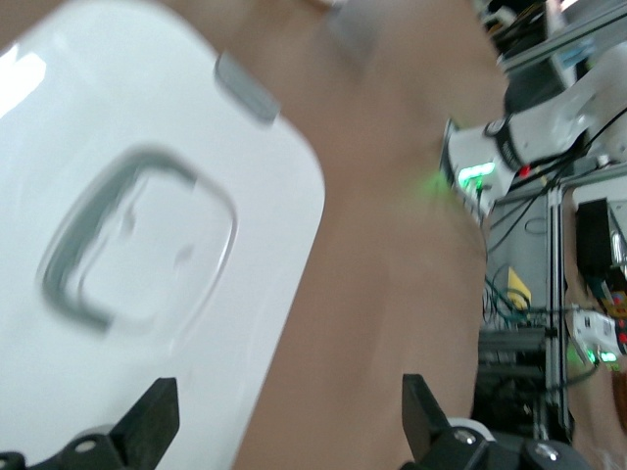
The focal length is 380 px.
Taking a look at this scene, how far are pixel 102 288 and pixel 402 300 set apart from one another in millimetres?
545

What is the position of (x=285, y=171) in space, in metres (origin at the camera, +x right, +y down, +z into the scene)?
(-0.027, -0.060, 0.337)

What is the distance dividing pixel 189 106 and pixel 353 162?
1.352ft

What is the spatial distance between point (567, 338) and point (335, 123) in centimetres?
130.1

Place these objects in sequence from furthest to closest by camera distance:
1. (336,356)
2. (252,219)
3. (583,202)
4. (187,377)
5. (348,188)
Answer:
(583,202)
(348,188)
(336,356)
(252,219)
(187,377)

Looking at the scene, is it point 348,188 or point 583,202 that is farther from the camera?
point 583,202

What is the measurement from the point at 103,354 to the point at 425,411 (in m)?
0.182

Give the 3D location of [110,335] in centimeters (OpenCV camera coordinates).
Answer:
(-11.9, 5.6, 21.8)

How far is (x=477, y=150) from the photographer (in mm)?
888

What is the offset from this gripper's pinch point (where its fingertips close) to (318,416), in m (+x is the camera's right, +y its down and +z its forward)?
(0.013, 0.172, 0.335)

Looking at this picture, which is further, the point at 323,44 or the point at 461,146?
the point at 461,146

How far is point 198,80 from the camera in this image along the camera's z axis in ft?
0.961

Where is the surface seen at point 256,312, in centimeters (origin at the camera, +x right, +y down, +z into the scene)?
(-4.6, 5.6, 28.9)

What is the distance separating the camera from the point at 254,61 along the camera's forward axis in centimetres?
54.5

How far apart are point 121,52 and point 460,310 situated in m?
0.776

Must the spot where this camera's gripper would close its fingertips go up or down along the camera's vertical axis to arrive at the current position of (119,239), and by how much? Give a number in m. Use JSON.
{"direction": "up", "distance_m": 0.062}

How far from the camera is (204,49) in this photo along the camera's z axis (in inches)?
11.99

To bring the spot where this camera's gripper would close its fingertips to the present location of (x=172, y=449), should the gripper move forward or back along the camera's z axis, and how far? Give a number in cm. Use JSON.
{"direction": "forward", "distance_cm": 6.4}

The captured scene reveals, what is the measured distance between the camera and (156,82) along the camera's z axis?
0.880 ft

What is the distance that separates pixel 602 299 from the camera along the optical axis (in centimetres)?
156.9

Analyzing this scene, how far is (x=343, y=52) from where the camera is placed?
708 mm

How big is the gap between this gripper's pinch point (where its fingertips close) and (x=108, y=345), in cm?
12.1

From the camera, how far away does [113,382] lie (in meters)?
0.214

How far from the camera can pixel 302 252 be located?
333 mm

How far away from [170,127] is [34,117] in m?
0.080

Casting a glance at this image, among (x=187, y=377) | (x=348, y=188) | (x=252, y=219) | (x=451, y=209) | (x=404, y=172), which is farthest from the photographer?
(x=451, y=209)

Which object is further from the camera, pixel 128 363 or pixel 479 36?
pixel 479 36
